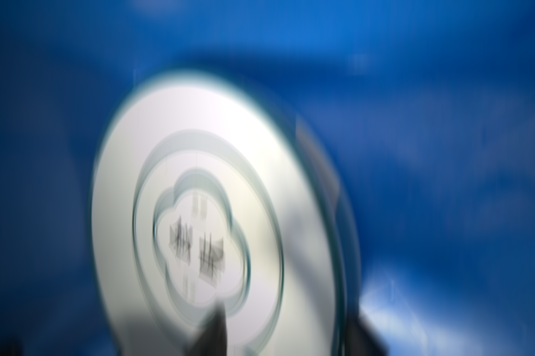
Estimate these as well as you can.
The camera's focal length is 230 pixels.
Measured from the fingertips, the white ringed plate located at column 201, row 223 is 3.0 inches away.
